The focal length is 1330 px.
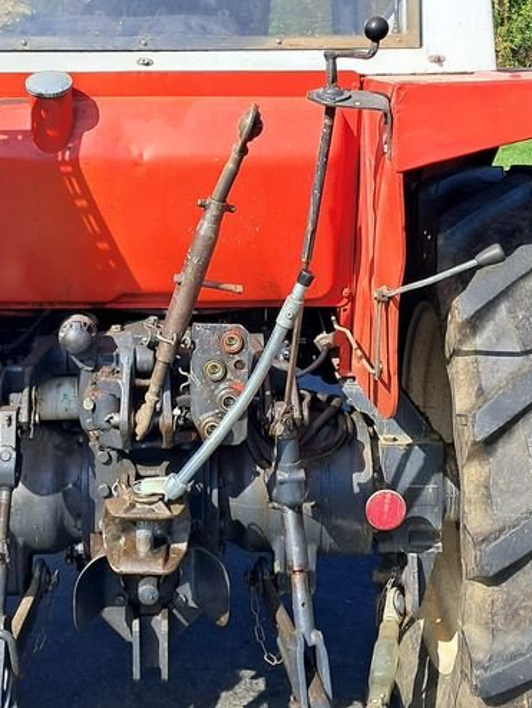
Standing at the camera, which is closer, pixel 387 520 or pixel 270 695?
pixel 387 520

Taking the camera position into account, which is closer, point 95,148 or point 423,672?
point 95,148

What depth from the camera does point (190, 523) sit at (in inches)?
121

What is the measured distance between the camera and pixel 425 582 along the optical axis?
11.4 feet

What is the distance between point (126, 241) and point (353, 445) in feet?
2.47

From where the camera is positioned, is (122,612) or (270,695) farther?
(270,695)

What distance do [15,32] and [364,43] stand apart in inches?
35.6

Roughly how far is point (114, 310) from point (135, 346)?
0.50 meters

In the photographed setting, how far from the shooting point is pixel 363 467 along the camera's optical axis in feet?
10.7

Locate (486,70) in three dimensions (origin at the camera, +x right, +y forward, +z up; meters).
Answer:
(0.57, 3.47, 0.74)

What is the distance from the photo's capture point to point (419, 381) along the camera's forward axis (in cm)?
358

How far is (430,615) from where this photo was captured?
3525mm

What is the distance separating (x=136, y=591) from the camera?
10.1ft

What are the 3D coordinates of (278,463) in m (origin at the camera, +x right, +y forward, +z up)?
(0.03, 3.09, -0.25)

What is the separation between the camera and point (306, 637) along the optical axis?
2945 mm

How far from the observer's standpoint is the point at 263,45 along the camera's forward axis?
3359mm

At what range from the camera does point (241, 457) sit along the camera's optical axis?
3287mm

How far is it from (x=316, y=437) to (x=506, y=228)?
2.25ft

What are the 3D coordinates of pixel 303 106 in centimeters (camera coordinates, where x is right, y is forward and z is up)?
(9, 305, 57)

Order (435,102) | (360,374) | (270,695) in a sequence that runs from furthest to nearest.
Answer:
(270,695), (360,374), (435,102)

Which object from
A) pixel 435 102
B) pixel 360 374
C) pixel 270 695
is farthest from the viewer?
pixel 270 695

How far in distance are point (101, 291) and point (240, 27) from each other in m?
0.79

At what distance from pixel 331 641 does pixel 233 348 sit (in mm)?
1637
